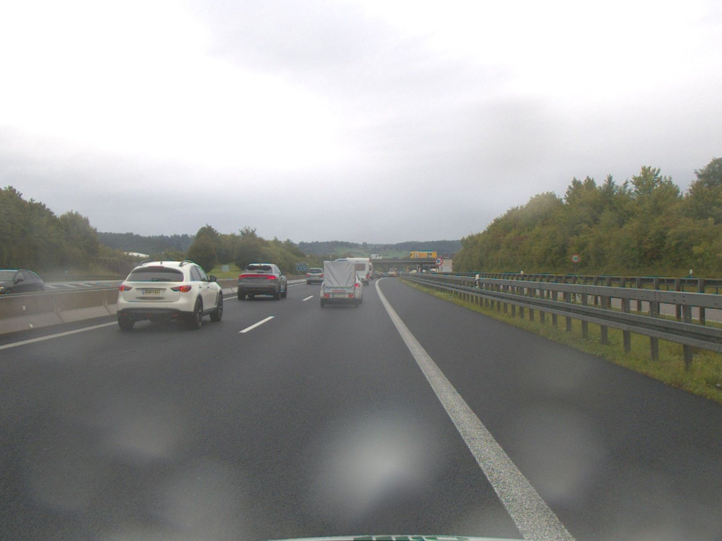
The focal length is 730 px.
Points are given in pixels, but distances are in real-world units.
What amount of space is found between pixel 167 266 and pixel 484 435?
12.4 metres

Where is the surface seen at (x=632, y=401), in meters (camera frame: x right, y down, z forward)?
(3.20, 1.48, 8.56)

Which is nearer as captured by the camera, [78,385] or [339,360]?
[78,385]

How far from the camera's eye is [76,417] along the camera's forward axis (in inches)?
294

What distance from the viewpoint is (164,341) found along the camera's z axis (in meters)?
15.2

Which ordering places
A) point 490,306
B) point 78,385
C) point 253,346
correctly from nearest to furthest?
point 78,385 → point 253,346 → point 490,306

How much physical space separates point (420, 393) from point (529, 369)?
2.87m

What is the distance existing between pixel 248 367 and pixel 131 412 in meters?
3.53

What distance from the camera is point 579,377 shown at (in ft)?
33.7

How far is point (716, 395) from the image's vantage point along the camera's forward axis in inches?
358

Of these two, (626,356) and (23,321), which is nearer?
(626,356)

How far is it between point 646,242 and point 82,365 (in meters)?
51.5

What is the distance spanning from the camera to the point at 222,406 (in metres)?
8.14

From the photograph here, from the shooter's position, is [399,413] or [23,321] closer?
[399,413]

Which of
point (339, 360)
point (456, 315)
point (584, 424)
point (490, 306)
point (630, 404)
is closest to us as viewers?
point (584, 424)

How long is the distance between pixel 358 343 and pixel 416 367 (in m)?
3.72

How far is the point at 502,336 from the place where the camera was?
1649 centimetres

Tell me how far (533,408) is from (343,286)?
20761mm

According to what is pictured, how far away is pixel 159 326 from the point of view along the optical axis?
1698cm

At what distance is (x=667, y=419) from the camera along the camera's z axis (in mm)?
7444

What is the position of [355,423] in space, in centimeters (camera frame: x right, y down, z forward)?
(-5, 144, 720)

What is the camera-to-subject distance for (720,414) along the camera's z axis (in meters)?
7.75

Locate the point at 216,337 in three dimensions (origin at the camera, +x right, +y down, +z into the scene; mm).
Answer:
(-3140, 1391, 15942)
